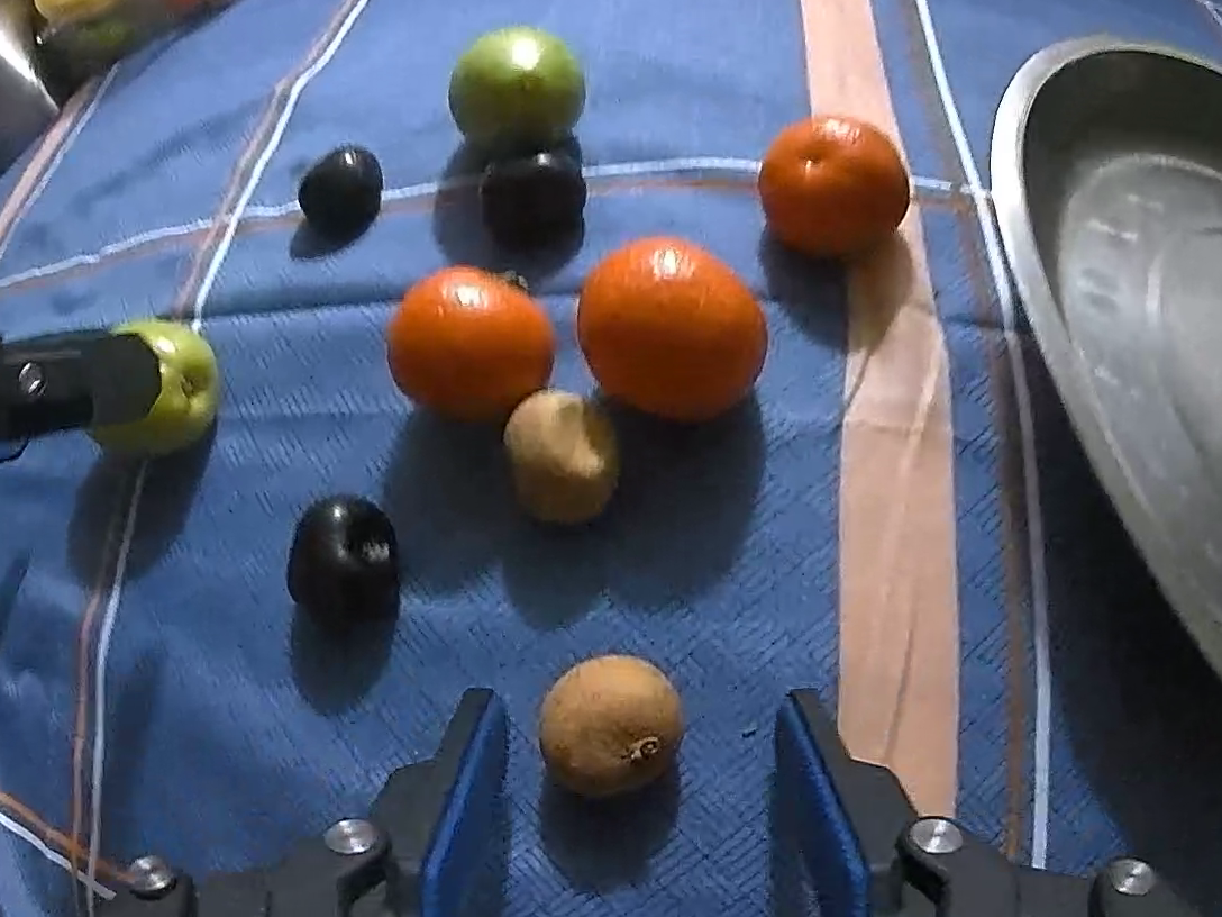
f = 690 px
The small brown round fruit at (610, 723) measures 26mm across.
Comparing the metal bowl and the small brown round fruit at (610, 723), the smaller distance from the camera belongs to the small brown round fruit.
